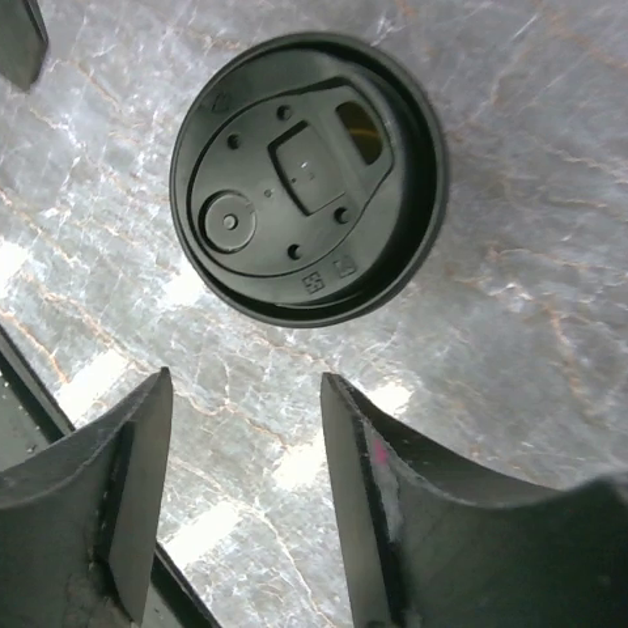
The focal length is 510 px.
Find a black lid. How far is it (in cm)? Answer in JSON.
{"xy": [309, 169], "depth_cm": 14.5}
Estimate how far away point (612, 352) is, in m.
0.212
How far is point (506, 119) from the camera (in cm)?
21.3
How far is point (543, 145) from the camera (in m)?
0.209
